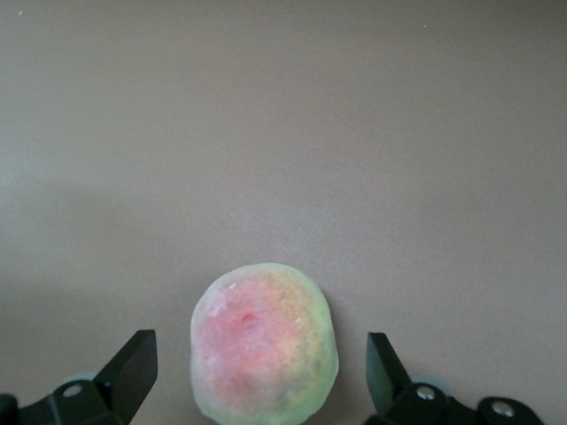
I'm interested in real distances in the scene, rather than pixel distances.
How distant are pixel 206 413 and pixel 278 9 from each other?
0.287 m

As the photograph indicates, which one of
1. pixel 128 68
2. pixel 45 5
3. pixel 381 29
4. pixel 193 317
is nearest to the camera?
pixel 193 317

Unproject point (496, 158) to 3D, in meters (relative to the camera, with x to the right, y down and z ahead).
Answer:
(0.133, -0.034, 0.219)

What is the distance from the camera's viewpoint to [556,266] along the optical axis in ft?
0.639

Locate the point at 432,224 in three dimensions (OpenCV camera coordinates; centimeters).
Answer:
(9.0, 0.7, 21.4)

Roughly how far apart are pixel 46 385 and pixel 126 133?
179 millimetres

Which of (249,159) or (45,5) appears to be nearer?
(249,159)

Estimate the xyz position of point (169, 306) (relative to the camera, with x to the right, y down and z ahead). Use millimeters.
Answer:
(-72, 59, 227)

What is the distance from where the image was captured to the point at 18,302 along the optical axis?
24.7 centimetres

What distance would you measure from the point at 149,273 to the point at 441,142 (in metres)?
0.210

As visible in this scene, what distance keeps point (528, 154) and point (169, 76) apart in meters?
0.263

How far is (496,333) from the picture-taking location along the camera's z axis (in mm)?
190

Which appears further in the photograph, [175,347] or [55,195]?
[55,195]

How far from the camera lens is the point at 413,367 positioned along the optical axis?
19.2cm

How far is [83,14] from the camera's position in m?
0.327

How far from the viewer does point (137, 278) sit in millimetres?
237

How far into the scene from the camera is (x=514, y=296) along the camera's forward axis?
0.637 feet

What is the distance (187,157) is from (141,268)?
0.084 meters

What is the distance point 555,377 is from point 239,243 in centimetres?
18.7

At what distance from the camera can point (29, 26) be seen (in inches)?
13.17

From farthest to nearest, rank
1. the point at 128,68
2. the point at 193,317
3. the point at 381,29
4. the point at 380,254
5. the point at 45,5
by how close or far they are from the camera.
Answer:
the point at 45,5
the point at 128,68
the point at 381,29
the point at 380,254
the point at 193,317

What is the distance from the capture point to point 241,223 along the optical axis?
0.775 feet

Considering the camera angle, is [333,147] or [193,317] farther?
[333,147]
